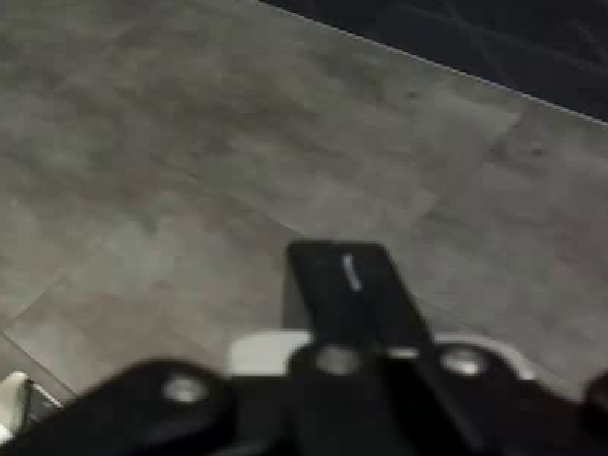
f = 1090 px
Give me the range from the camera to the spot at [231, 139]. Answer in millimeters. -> Around 2101 millimeters.
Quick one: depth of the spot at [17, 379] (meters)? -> Around 0.710 meters.
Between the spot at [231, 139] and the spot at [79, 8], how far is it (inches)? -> Around 27.1 inches.
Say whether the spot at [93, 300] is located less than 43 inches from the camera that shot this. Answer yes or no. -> No.
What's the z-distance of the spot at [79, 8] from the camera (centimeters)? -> Around 254.4 centimeters.
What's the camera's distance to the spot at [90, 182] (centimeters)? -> Around 210.0 centimeters.
